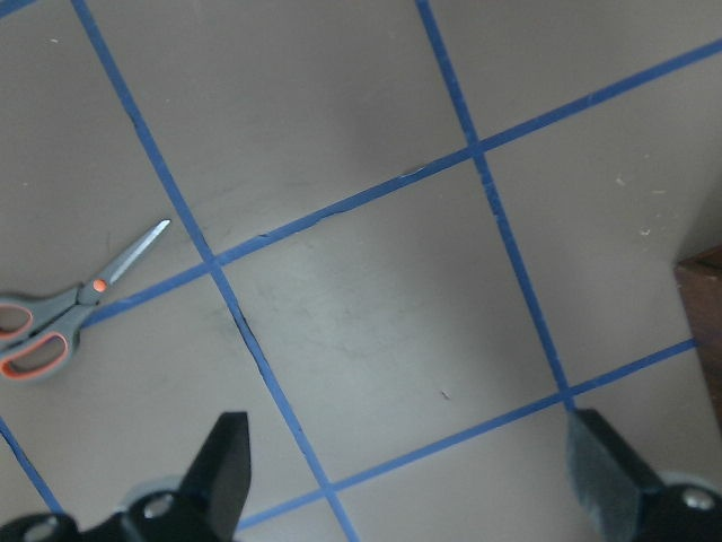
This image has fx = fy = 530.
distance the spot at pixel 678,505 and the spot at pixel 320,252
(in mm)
372 mm
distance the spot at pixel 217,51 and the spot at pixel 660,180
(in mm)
376 mm
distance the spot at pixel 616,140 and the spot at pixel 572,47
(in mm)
83 mm
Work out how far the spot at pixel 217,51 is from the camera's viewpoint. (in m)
0.408 m
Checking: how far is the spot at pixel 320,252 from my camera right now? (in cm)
44.9 cm
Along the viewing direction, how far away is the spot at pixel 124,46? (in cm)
40.6 cm
